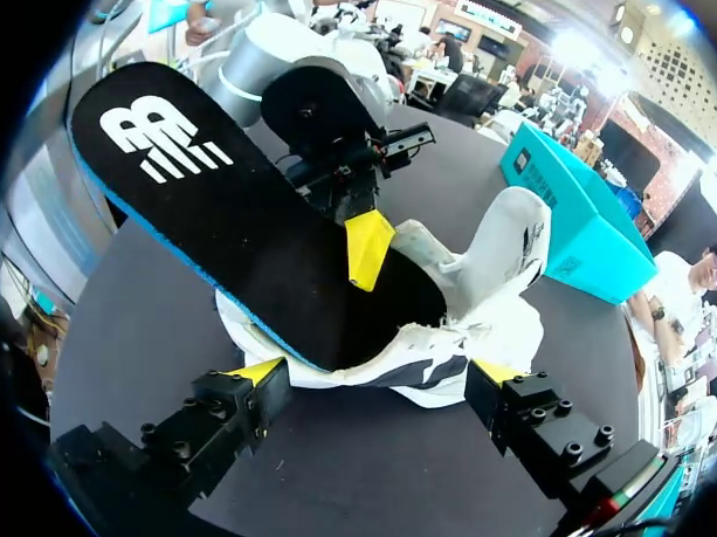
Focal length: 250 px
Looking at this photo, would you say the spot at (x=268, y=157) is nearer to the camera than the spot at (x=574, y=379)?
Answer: nope
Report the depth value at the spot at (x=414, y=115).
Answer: 0.611m
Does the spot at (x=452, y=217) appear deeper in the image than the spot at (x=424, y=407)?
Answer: yep
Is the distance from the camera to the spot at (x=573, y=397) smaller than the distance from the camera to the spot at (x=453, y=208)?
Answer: yep
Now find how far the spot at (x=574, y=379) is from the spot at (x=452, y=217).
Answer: 0.306m
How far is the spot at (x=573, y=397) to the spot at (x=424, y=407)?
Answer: 0.228m
